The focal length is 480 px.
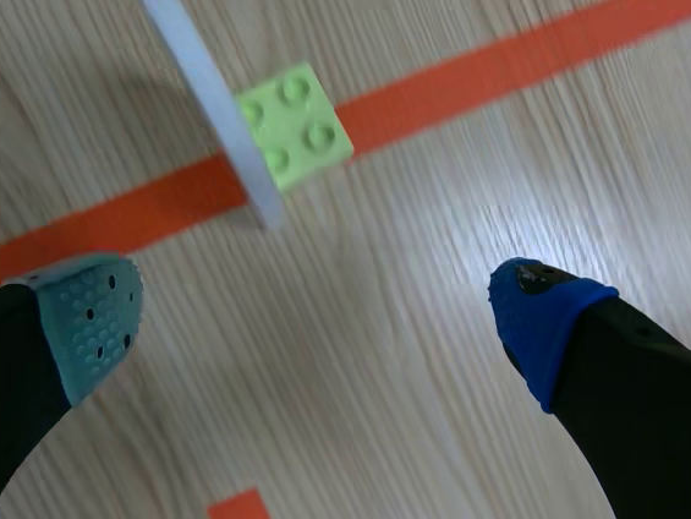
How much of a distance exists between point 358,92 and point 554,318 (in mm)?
116

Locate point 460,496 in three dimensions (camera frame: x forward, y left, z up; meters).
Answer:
(0.188, -0.046, -0.095)

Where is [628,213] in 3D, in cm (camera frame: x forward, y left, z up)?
(18.6, -11.3, 1.8)

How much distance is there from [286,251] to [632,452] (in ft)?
0.418

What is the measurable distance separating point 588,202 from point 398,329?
0.091 metres

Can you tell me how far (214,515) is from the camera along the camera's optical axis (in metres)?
0.181

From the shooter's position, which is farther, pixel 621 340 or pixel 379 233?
pixel 379 233

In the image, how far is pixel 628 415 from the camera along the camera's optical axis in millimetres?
76

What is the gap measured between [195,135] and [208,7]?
1.77 inches

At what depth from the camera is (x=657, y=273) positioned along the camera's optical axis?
0.189 metres

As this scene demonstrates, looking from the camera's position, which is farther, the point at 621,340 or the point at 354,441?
the point at 354,441

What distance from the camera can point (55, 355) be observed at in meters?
0.091

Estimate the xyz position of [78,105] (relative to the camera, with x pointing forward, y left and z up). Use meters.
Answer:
(0.169, 0.093, 0.054)

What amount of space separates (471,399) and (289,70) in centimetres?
14.2

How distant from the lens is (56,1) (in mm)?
166

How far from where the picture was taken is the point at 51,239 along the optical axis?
6.72 inches

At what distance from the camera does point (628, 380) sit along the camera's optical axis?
7.6 centimetres

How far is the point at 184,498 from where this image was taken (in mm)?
180

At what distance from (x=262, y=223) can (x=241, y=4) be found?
78mm

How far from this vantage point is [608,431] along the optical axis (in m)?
0.081

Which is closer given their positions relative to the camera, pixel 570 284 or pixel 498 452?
pixel 570 284
